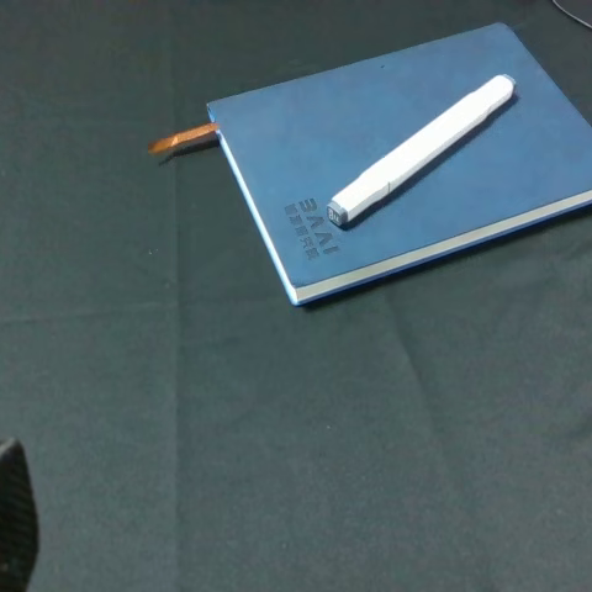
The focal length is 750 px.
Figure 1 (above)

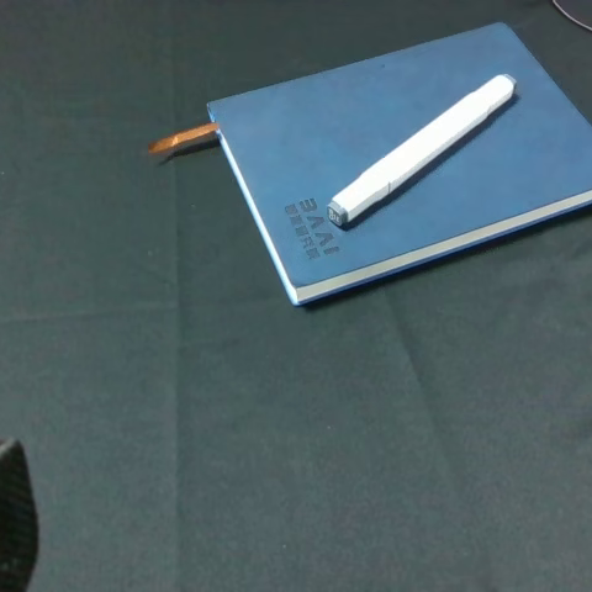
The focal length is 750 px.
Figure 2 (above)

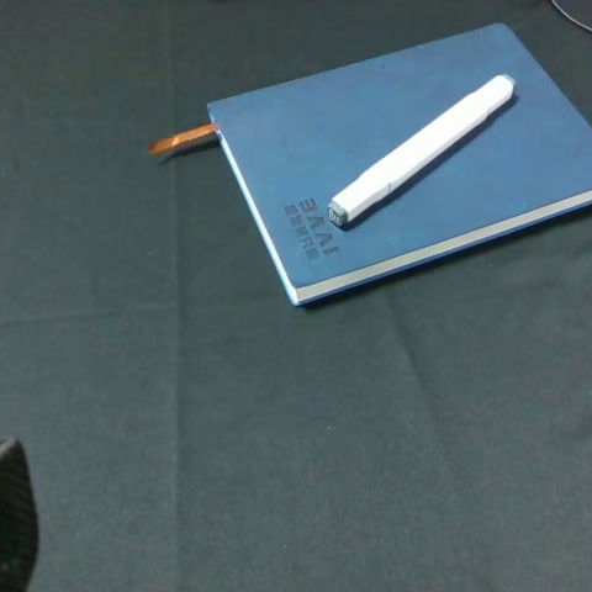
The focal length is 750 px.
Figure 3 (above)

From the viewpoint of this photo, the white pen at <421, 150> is 42.4 cm away.
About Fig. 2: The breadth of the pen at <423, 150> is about 1.8 cm.
